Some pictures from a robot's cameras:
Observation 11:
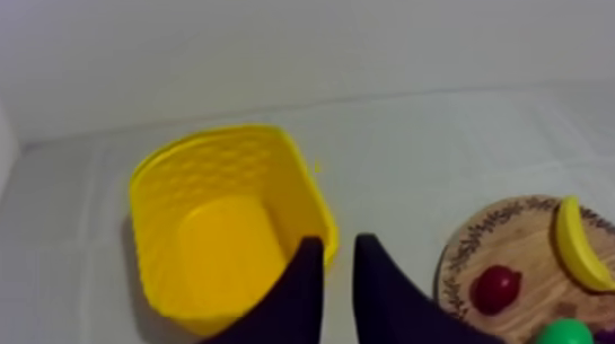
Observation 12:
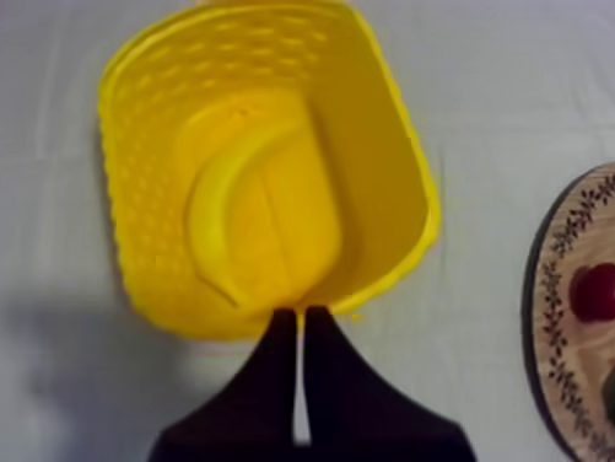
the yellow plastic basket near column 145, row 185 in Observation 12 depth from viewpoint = 32.6 cm
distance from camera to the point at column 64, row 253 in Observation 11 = 53.7 cm
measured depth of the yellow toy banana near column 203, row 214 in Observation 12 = 38.0 cm
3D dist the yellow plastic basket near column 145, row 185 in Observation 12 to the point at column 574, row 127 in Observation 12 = 40.9 cm
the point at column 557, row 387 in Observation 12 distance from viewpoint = 34.5 cm
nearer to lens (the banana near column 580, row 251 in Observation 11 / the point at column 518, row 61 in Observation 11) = the banana near column 580, row 251 in Observation 11
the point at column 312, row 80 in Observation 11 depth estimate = 70.3 cm
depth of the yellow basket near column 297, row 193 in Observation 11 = 48.0 cm
